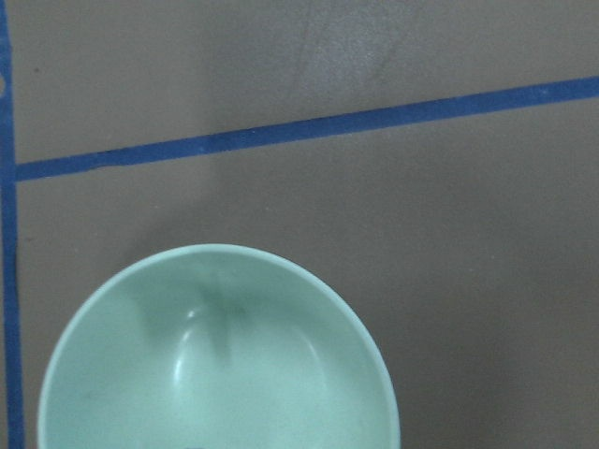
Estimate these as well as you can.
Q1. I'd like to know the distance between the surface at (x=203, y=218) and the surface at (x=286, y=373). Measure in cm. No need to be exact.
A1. It comes to 8 centimeters.

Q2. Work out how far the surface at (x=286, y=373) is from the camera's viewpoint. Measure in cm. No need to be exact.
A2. The depth is 20 centimeters.

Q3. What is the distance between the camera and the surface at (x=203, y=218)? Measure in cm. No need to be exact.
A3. Roughly 21 centimeters.

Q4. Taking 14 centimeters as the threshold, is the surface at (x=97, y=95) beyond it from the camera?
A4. yes

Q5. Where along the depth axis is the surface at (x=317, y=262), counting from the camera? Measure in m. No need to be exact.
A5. The camera is 0.20 meters from the surface at (x=317, y=262).

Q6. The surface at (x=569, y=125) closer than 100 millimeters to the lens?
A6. no

